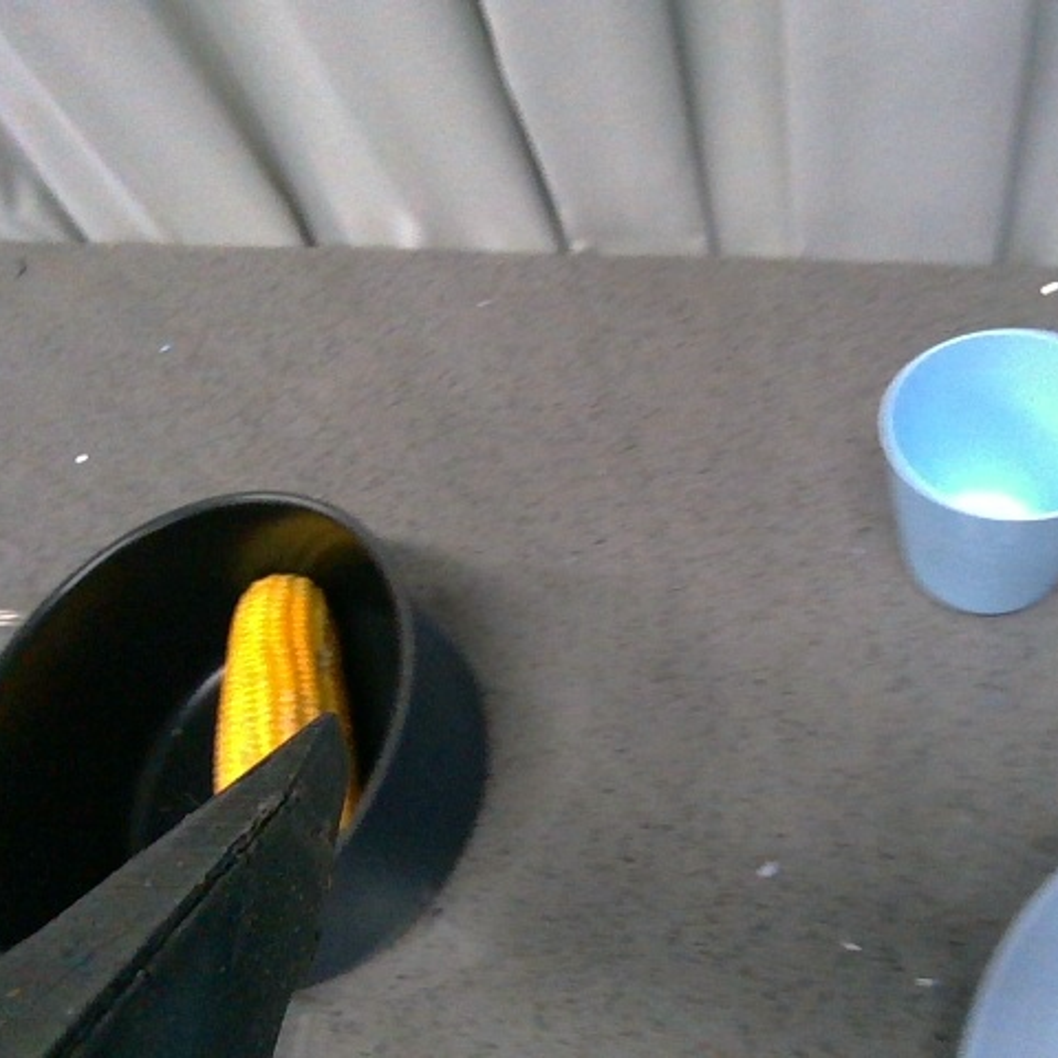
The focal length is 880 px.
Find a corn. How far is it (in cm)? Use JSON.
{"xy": [285, 649], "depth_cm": 33.7}
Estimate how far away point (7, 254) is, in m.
0.67
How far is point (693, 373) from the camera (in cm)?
43.1
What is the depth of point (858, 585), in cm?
34.8
